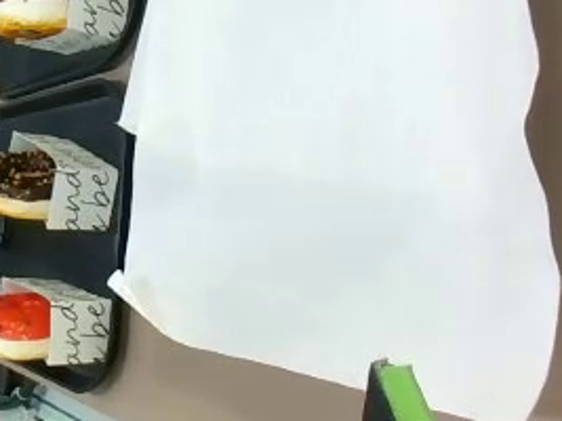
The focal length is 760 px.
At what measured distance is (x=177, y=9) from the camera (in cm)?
50.9

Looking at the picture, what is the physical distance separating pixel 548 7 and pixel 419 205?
11.4cm

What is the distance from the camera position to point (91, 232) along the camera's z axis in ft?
2.067

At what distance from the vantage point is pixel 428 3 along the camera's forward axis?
373 mm

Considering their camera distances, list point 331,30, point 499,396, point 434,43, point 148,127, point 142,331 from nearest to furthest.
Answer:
point 499,396
point 434,43
point 331,30
point 148,127
point 142,331

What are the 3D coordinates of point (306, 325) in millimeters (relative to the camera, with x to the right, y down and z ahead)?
(15, 62, 411)

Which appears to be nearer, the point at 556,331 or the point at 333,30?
the point at 556,331

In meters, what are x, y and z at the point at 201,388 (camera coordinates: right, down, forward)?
(-0.052, 0.123, 0.514)

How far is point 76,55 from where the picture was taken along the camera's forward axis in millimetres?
674

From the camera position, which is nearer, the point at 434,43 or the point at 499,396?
the point at 499,396

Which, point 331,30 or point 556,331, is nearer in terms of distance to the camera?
point 556,331

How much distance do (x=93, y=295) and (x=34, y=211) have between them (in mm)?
85

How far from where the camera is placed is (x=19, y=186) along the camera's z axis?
0.589m

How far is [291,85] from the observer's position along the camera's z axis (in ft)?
1.447

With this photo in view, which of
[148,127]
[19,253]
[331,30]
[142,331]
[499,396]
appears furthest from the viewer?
[19,253]

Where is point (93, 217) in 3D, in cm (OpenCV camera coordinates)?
(-15.1, 0.7, 60.3)

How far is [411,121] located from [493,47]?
0.193ft

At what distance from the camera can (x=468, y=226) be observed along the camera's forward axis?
0.342 meters

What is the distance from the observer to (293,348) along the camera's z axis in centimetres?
41.1

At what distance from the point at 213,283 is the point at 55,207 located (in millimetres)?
181

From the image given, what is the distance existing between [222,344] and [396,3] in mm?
219

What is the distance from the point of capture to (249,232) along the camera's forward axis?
0.462m

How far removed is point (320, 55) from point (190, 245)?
0.506 feet
